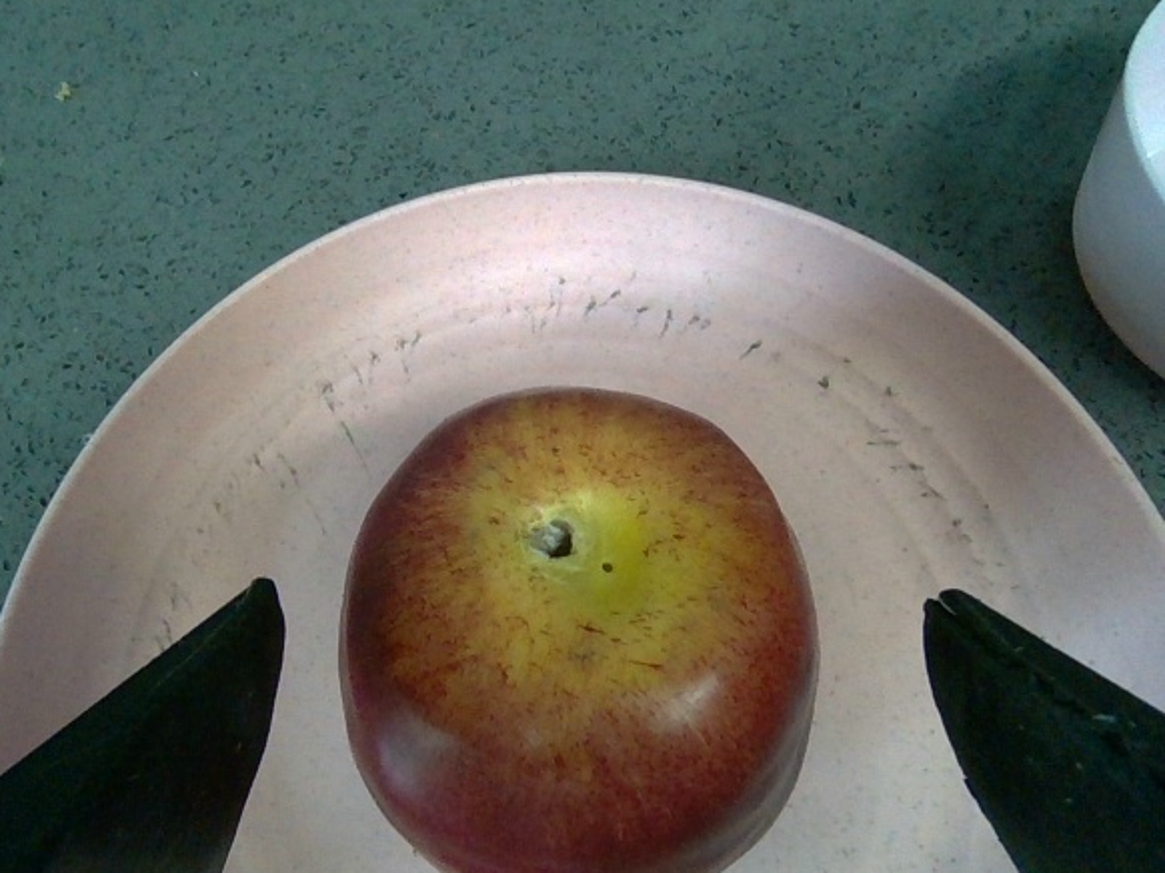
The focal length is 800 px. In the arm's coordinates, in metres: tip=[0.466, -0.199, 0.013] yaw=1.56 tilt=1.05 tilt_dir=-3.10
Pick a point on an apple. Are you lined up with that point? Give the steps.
Apple: at (579, 643)
Spot straight below the gripper: (592, 614)
Error right in the picture ≈ -0.002 m
Error up in the picture ≈ -0.004 m
Picture right, in the arm's axes = (cos(yaw), sin(yaw)) = (cos(1.56), sin(1.56)) = (0.011, 1.000)
Picture up, in the arm's axes = (-sin(yaw), cos(yaw)) = (-1.000, 0.011)
Move = error right × picture right + error up × picture up = -0.002 × (0.011, 1.000) + (-0.004) × (-1.000, 0.011) = (0.004, -0.002) m
Target = tip + move = (0.466, -0.199) + (0.004, -0.002) = (0.470, -0.201) m
Length of the move = √(0.004² + (-0.002)²) = 0.004 m
Lined up (within 0.02 m)? 0.004 < 0.02, so yes
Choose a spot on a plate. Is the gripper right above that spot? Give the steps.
Plate: at (931, 463)
Spot straight below the gripper: (592, 614)
Error right in the picture ≈ 0.076 m
Error up in the picture ≈ 0.052 m
Picture right, in the arm's axes = (cos(yaw), sin(yaw)) = (cos(1.56), sin(1.56)) = (0.011, 1.000)
Picture up, in the arm's axes = (-sin(yaw), cos(yaw)) = (-1.000, 0.011)
Move = error right × picture right + error up × picture up = 0.076 × (0.011, 1.000) + 0.052 × (-1.000, 0.011) = (-0.051, 0.077) m
Target = tip + move = (0.466, -0.199) + (-0.051, 0.077) = (0.415, -0.122) m
Length of the move = √((-0.051)² + 0.077²) = 0.092 m
Lined up (within 0.02 m)? 0.092 ≥ 0.02, so no
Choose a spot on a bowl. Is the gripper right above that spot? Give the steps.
Bowl: at (1117, 219)
Spot straight below the gripper: (592, 614)
Error right in the picture ≈ 0.116 m
Error up in the picture ≈ 0.095 m
Picture right, in the arm's axes = (cos(yaw), sin(yaw)) = (cos(1.56), sin(1.56)) = (0.011, 1.000)
Picture up, in the arm's axes = (-sin(yaw), cos(yaw)) = (-1.000, 0.011)
Move = error right × picture right + error up × picture up = 0.116 × (0.011, 1.000) + 0.095 × (-1.000, 0.011) = (-0.094, 0.117) m
Target = tip + move = (0.466, -0.199) + (-0.094, 0.117) = (0.372, -0.082) m
Length of the move = √((-0.094)² + 0.117²) = 0.150 m
Lined up (within 0.02 m)? 0.150 ≥ 0.02, so no
